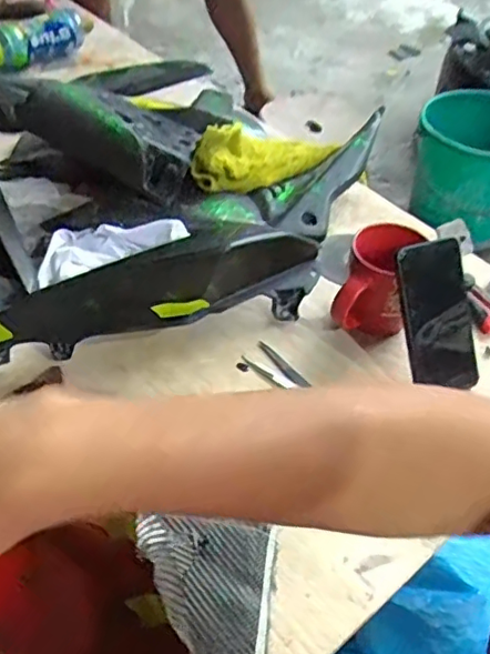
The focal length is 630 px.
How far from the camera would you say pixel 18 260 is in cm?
73.6

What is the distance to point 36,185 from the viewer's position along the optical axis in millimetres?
888

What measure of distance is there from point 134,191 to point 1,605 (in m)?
0.57

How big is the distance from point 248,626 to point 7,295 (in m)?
0.46

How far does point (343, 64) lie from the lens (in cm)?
197.8

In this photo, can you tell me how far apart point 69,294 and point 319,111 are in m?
1.11

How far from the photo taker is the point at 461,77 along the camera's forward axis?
1.62 meters

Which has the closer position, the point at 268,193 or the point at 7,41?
the point at 268,193

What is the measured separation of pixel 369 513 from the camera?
0.919 feet

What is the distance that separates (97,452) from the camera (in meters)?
0.22

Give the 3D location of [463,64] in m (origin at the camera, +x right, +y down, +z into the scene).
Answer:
(0.530, -0.630, 1.596)

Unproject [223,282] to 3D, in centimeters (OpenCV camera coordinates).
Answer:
(-2.3, -4.6, 67.1)

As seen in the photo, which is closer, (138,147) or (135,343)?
(135,343)

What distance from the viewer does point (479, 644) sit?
2.308ft

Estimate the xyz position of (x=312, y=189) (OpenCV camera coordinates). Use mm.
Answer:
(90, -183, 869)

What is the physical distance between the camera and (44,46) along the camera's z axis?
1.11 metres

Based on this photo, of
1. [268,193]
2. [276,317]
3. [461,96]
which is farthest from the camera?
[461,96]

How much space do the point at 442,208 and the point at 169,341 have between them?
2.992 feet

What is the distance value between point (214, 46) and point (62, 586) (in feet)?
6.26

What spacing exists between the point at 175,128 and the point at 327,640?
64.4cm

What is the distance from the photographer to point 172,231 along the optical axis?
780 millimetres

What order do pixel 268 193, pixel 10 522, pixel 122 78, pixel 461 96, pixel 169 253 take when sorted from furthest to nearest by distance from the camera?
pixel 461 96 > pixel 122 78 > pixel 268 193 > pixel 169 253 > pixel 10 522

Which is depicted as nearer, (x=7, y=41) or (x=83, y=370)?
(x=83, y=370)
